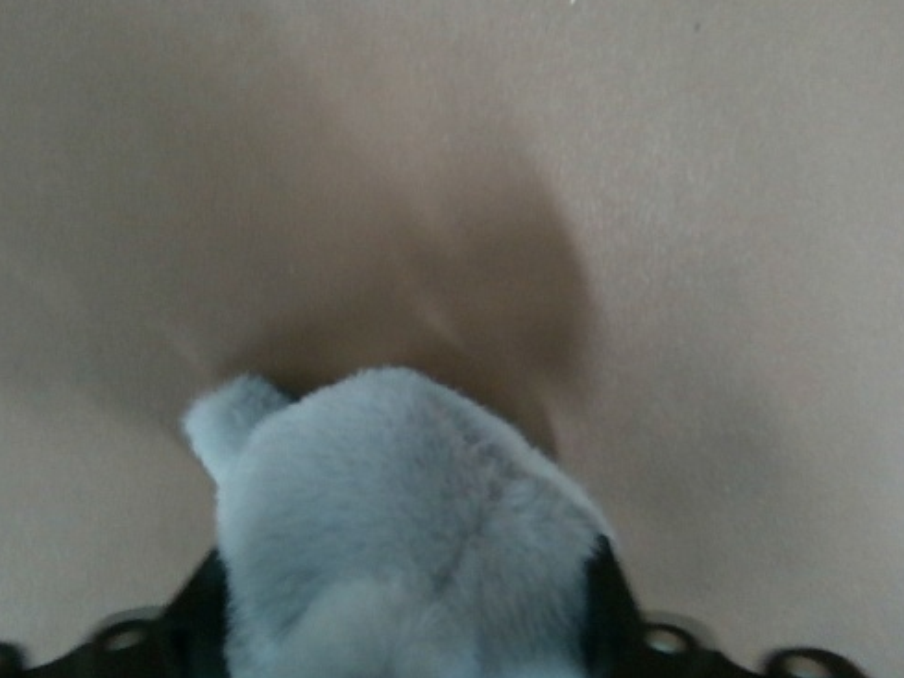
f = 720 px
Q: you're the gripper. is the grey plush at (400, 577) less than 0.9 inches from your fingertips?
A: No
